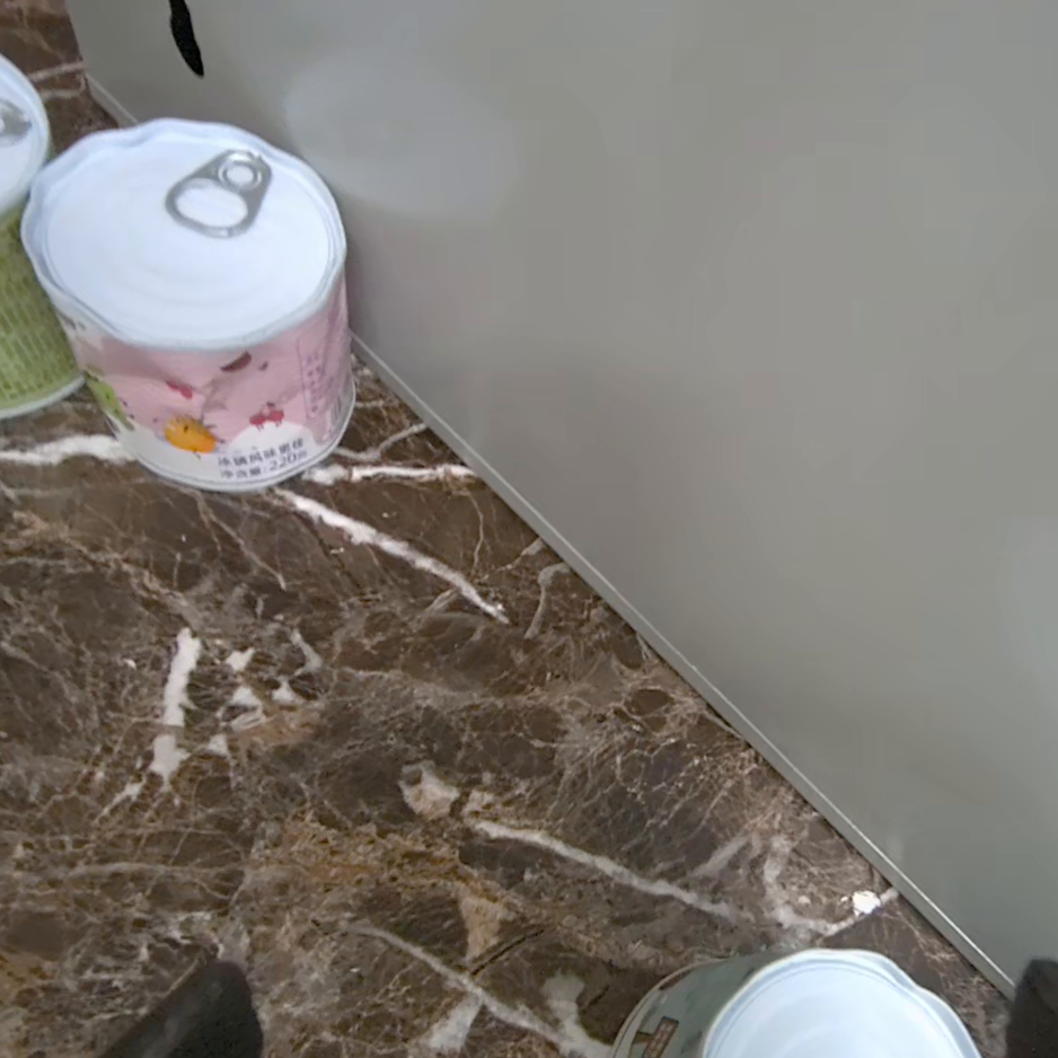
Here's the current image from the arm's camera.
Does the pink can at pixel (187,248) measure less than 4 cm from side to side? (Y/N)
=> N
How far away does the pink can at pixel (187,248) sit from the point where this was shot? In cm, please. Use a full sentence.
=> Relative to the camera, the pink can at pixel (187,248) sits at a depth of 19.7 cm.
